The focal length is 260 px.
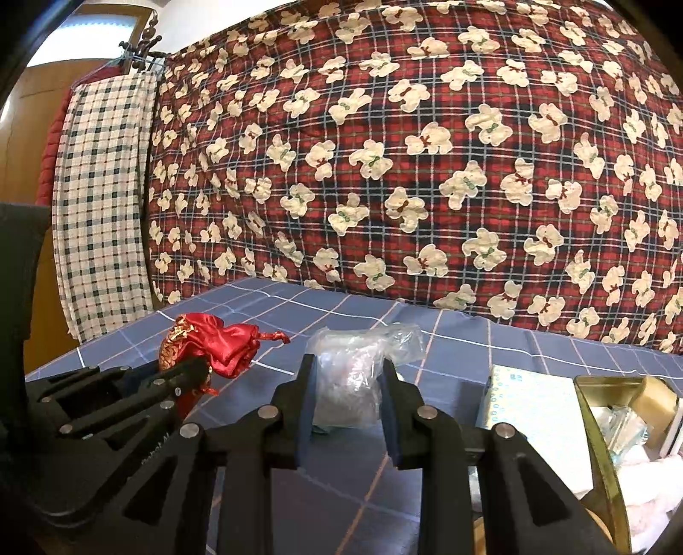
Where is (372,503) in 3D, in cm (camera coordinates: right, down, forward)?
(1.9, 14.4, 13.7)

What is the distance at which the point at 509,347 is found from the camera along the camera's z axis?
13.12 inches

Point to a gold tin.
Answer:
(593, 429)

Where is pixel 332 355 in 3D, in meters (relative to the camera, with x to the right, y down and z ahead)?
(-0.006, 0.031, 0.128)

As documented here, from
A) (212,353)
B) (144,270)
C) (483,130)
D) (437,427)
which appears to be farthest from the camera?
(144,270)

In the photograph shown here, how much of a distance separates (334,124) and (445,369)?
43.1 cm

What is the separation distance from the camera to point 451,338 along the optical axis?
36.2 cm

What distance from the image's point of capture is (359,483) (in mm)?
155

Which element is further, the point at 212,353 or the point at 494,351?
the point at 494,351

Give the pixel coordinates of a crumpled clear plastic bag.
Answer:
(354, 366)

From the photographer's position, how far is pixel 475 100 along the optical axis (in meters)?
0.294

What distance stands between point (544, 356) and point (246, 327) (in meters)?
0.393

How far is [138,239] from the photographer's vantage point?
0.681 metres

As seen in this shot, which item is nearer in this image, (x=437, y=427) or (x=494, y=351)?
(x=437, y=427)

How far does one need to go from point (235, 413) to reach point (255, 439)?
0.593ft

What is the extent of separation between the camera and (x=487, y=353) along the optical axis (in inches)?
12.69

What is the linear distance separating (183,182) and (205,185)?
108 mm

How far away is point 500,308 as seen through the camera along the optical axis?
412 millimetres

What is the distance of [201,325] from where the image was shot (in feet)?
0.492
